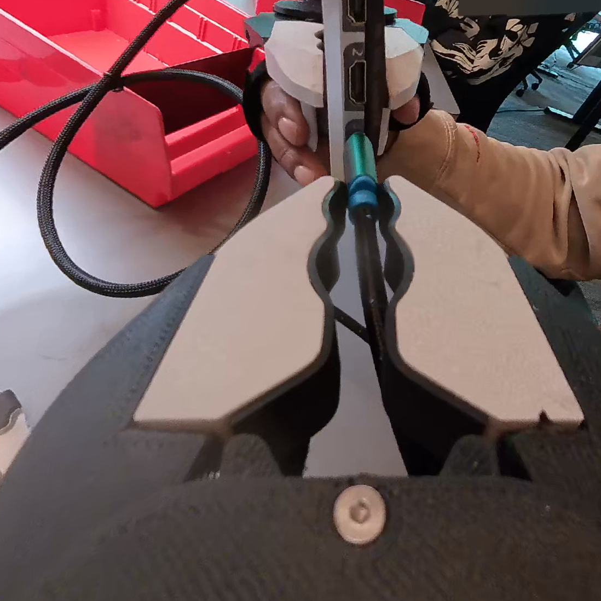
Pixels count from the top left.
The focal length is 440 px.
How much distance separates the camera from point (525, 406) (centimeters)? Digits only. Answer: 6.6
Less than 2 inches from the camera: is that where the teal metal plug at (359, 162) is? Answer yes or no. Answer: no
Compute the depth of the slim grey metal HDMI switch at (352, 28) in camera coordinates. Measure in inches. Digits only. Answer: 4.6
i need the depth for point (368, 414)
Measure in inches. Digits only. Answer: 12.6
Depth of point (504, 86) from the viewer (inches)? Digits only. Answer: 36.8
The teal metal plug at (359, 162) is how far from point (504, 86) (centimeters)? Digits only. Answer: 104.6
